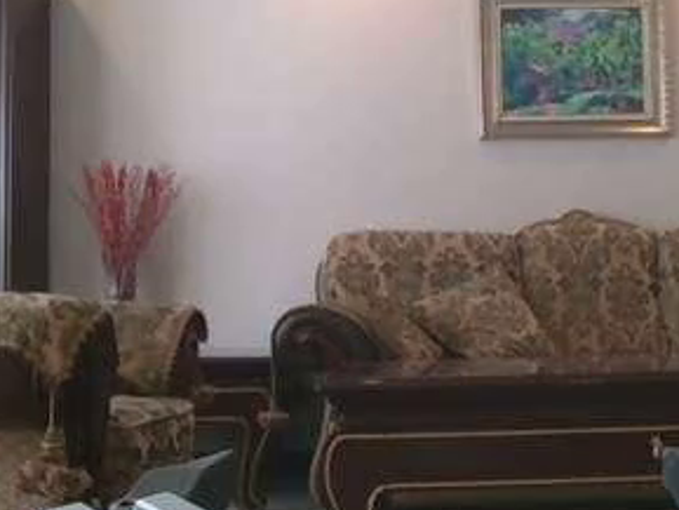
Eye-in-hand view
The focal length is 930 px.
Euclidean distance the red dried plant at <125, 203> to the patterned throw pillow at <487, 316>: 59.1 inches.
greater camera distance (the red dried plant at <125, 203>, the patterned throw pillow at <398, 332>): The red dried plant.
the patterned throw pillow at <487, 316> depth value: 127.7 inches.
